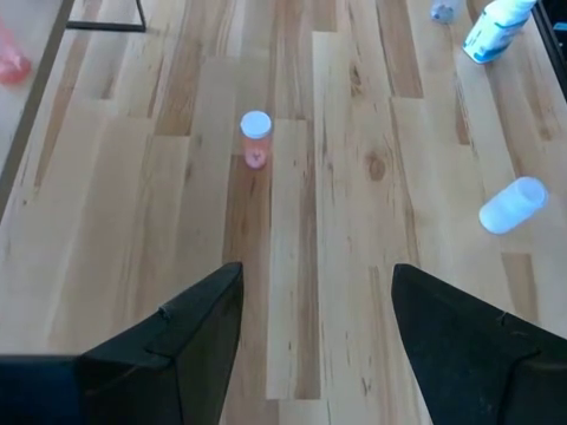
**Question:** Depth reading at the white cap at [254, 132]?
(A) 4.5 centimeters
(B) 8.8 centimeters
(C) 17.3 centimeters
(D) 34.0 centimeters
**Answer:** (D) 34.0 centimeters

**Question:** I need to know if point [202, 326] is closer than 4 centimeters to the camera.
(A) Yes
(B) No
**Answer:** (B) No

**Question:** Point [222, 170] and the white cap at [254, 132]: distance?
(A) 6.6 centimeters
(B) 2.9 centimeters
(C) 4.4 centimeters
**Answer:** (A) 6.6 centimeters

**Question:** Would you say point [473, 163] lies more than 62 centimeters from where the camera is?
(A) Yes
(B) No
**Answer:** (B) No

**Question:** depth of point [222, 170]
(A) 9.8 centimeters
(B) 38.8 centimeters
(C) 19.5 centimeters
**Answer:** (B) 38.8 centimeters

